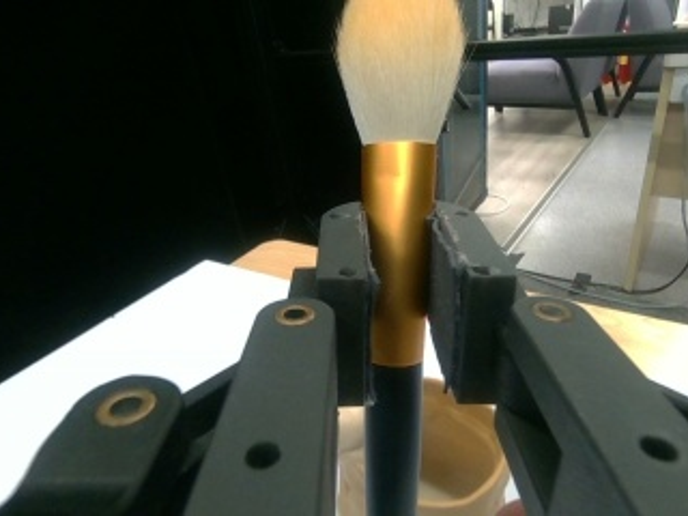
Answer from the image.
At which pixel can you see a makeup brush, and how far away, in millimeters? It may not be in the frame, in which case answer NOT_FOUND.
(x=400, y=231), 99 mm
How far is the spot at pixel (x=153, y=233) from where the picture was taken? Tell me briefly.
Close to 1190 mm.
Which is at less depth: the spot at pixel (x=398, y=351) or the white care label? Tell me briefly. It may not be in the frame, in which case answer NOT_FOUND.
NOT_FOUND
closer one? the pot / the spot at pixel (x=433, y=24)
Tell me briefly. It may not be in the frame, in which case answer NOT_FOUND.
The spot at pixel (x=433, y=24) is in front.
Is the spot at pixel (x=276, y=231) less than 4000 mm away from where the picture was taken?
Yes
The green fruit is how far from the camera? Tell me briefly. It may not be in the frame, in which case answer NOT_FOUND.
NOT_FOUND
